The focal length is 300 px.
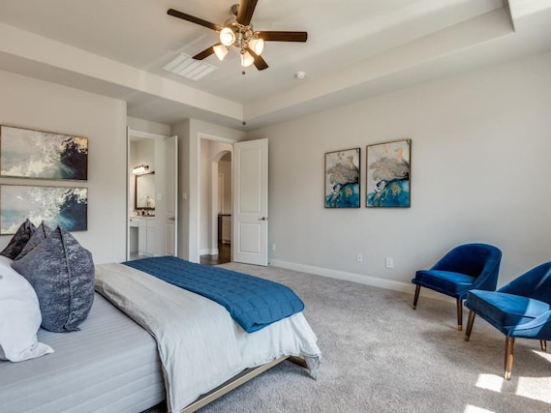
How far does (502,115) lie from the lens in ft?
10.0

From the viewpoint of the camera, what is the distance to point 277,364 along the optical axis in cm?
202

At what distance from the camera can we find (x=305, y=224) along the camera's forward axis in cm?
486

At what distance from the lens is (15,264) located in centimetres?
137

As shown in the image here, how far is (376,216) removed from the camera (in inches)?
158

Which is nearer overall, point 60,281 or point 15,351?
point 15,351

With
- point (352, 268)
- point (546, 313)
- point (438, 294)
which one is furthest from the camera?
point (352, 268)

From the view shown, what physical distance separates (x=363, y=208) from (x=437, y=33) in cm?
215

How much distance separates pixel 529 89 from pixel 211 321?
3603 mm

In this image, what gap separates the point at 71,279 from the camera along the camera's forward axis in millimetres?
1351

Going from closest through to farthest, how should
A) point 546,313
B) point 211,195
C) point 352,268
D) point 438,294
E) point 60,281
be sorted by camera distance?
point 60,281 < point 546,313 < point 438,294 < point 352,268 < point 211,195

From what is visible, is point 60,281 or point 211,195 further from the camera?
point 211,195

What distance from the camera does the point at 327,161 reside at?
4.52m

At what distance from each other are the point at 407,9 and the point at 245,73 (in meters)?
1.95

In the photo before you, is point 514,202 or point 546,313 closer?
point 546,313

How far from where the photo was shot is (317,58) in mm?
3487

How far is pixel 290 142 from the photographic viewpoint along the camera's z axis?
5051 mm

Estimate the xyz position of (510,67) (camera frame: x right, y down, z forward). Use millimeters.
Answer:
(2392, -1418, 3018)

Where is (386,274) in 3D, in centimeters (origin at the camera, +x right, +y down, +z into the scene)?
(147, 89, 391)

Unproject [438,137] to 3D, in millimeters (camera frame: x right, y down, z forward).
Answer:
(1911, -808, 3486)

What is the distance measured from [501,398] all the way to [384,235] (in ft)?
7.70

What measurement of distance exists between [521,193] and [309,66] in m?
2.68

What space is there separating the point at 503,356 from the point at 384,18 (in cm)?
299
